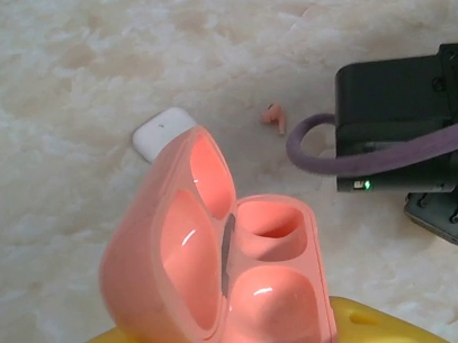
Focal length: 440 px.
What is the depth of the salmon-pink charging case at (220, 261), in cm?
7.2
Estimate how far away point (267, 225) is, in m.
0.11
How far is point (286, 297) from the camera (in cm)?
8.2
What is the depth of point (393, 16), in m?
0.53
